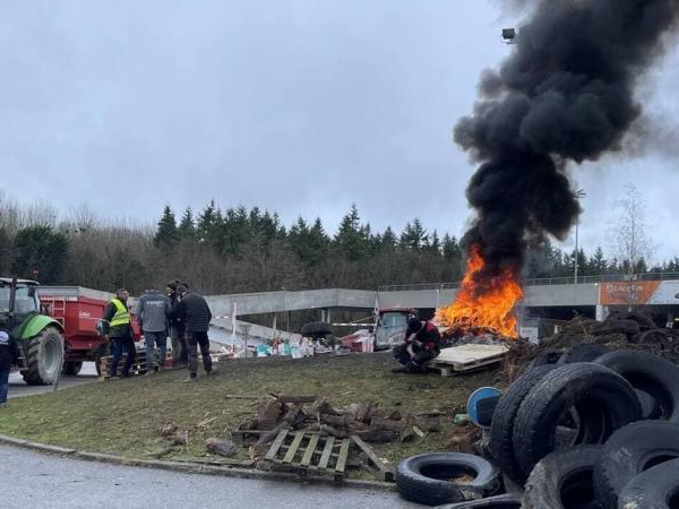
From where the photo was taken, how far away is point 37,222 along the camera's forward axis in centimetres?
5252

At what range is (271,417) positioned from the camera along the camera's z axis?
8.45 meters

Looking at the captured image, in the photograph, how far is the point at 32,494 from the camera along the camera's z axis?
6.34m

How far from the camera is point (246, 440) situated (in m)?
8.32

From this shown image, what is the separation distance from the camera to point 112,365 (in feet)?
47.6

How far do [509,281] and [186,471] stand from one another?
463 inches

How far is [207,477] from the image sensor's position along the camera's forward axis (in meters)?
7.10

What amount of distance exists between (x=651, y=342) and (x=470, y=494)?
6585mm

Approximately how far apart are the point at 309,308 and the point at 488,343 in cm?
2809

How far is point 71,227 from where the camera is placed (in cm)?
5638

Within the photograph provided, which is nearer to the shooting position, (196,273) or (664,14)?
(664,14)

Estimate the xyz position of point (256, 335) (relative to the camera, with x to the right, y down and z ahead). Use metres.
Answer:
(-4.08, 3.98, 33.16)

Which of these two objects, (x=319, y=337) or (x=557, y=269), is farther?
(x=557, y=269)

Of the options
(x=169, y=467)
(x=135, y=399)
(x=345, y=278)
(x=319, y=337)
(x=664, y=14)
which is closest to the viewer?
(x=169, y=467)

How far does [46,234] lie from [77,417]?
130 ft

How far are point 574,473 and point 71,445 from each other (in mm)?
6140

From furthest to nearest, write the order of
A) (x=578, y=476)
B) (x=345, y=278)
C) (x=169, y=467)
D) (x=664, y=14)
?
(x=345, y=278), (x=664, y=14), (x=169, y=467), (x=578, y=476)

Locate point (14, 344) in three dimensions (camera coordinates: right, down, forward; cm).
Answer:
(-631, 175, 1320)

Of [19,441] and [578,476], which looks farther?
[19,441]

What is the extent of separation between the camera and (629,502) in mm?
4284

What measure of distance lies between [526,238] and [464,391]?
8.31 metres

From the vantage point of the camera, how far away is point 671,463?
4.68 meters

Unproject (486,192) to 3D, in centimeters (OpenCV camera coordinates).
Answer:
(386, -162, 1762)
